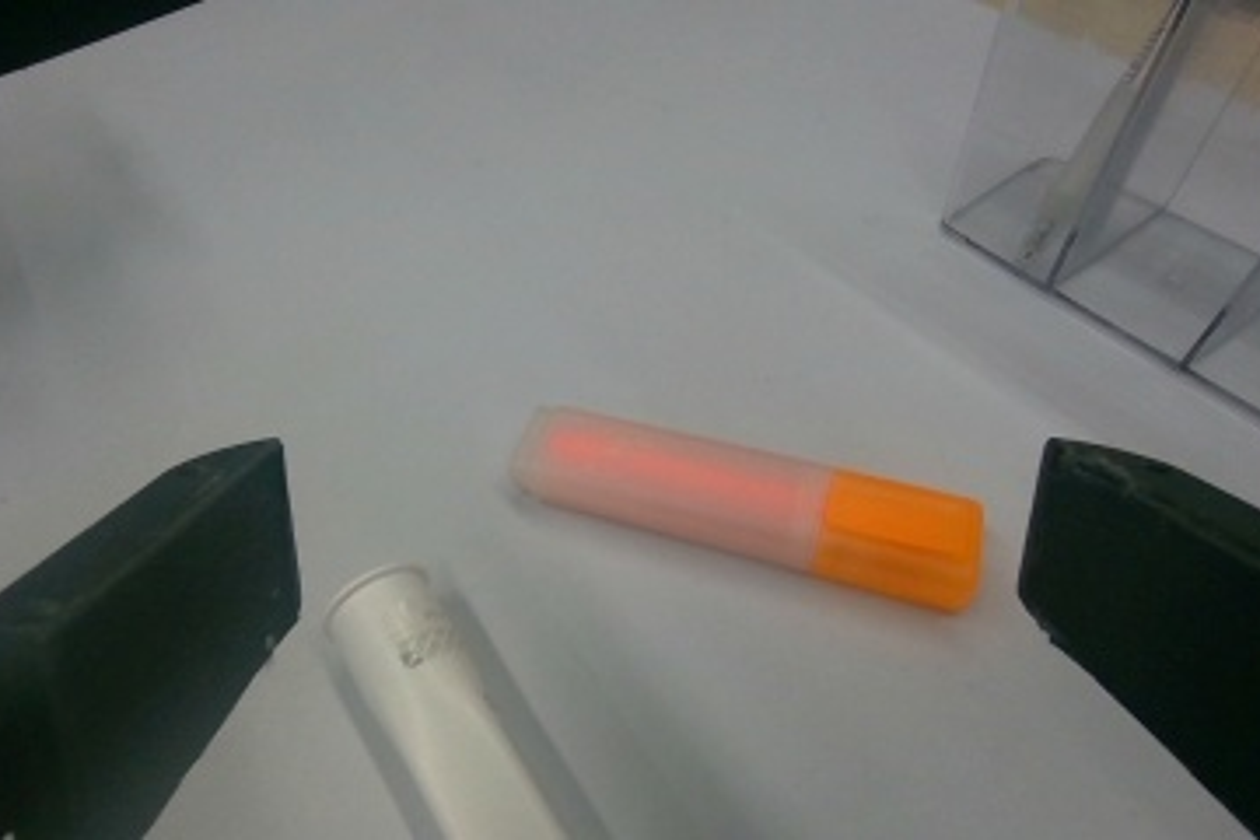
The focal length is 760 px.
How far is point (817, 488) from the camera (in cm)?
18.1
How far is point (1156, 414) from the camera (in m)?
0.202
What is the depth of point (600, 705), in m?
0.174
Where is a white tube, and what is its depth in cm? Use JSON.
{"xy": [386, 624], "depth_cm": 16.4}
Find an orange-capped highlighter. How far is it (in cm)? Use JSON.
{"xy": [883, 533], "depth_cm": 17.3}
